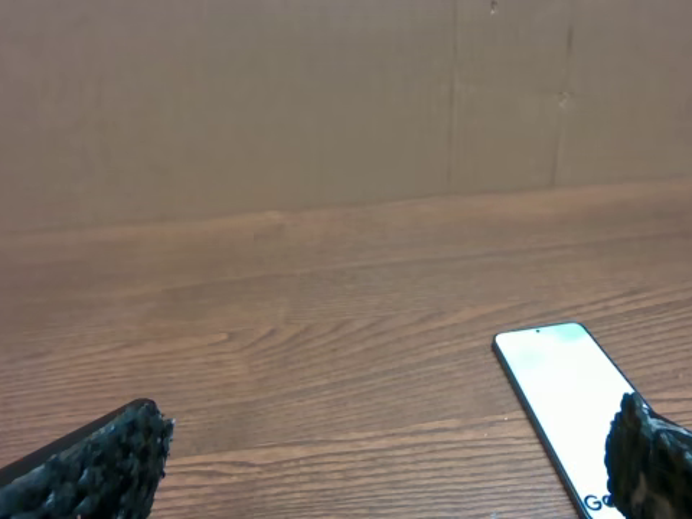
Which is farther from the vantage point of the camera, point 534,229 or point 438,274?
point 534,229

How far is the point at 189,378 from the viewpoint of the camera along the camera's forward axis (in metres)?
0.37

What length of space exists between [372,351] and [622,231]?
0.33 m

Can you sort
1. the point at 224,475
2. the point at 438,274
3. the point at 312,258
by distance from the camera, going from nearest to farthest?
the point at 224,475 < the point at 438,274 < the point at 312,258

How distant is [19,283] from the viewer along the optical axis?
522 mm

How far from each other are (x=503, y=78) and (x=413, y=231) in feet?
0.73

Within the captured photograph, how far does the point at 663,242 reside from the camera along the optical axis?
18.40 inches

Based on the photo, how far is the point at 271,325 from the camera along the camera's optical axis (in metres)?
0.41

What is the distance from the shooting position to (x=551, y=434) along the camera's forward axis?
0.27 m

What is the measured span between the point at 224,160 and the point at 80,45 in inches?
7.36

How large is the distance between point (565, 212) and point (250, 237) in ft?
1.25

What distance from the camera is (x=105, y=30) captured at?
1.741 ft

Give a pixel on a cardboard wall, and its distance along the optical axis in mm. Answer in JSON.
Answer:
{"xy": [219, 100], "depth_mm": 565}

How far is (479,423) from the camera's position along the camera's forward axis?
11.68 inches

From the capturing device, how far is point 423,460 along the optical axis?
0.28 m

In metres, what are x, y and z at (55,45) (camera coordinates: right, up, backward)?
(-0.312, 0.231, -0.537)

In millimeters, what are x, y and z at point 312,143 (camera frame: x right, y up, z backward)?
(-40, 144, -592)

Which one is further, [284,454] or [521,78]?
[521,78]
